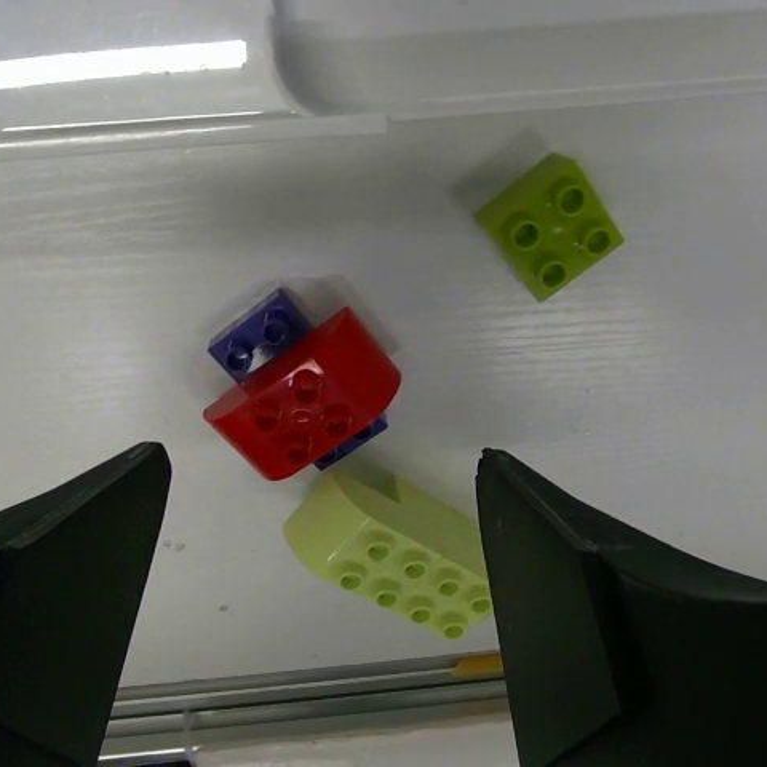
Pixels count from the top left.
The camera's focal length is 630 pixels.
Starting a slow downward pan at the top of the picture, which would a viewer see before the other: the dark purple-blue lego seen at (x=261, y=331) or the long yellow-green lego seen at (x=397, y=552)? Answer: the dark purple-blue lego
If the long yellow-green lego seen at (x=397, y=552) slides left in the image, does the sideways gap between it and the dark purple-blue lego seen at (x=261, y=331) get smaller? Answer: yes
From the camera's view, the dark purple-blue lego seen at (x=261, y=331) is not on which side of the long yellow-green lego seen at (x=397, y=552): right or left? Answer: right
In pixel coordinates where y counts downward from the top row, which of the dark purple-blue lego seen at (x=261, y=331) or the long yellow-green lego seen at (x=397, y=552) has the larger y value? Answer: the long yellow-green lego
